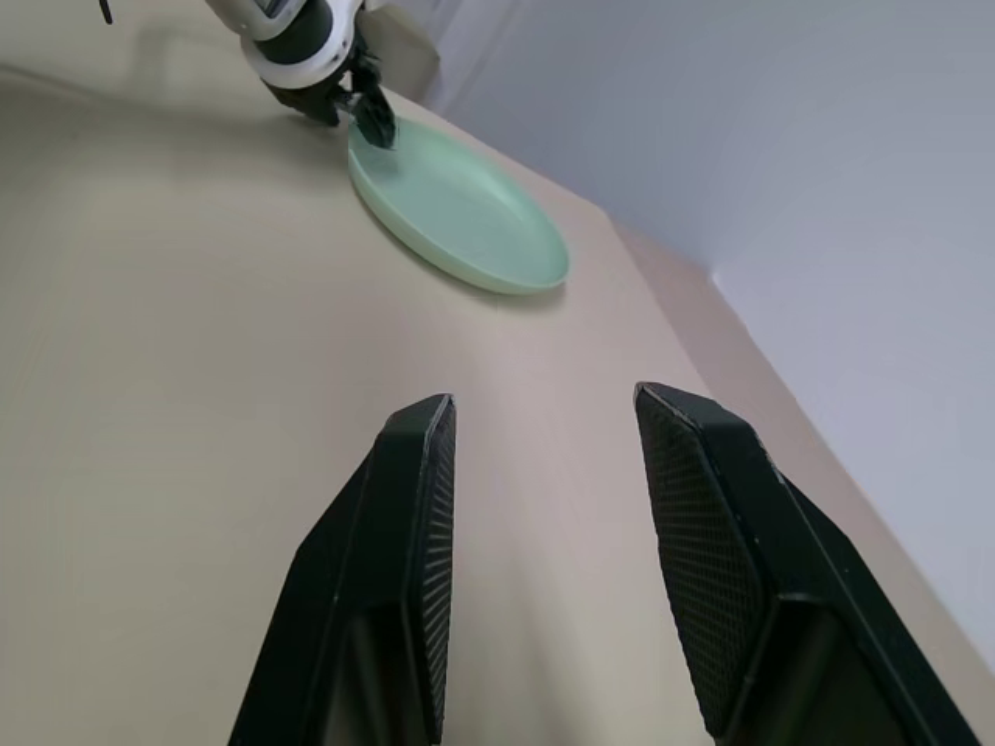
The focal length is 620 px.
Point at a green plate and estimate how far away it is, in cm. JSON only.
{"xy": [459, 195], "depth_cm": 52.2}
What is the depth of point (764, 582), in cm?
5.8
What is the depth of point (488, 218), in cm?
52.3
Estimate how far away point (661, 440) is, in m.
0.09
